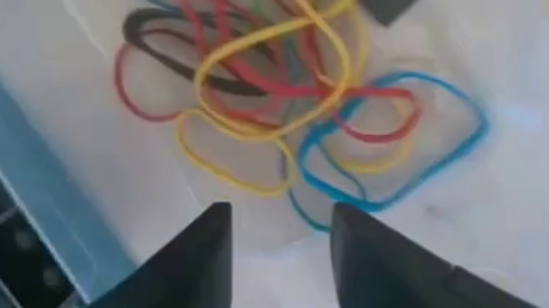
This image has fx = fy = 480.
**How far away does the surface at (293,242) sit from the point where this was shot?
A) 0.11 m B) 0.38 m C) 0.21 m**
C)

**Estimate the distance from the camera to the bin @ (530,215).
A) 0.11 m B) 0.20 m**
B)

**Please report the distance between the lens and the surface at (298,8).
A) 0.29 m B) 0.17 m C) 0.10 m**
B)

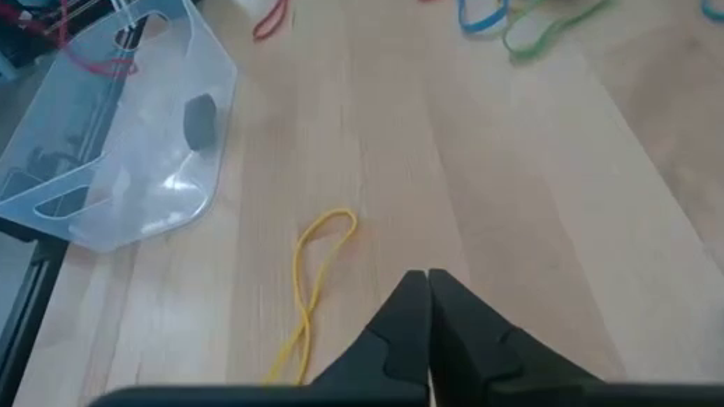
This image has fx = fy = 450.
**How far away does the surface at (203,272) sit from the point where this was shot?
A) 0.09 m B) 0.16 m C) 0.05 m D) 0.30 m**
D)

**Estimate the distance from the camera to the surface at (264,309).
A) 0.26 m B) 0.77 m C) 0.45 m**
A)

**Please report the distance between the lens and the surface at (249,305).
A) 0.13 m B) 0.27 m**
B)

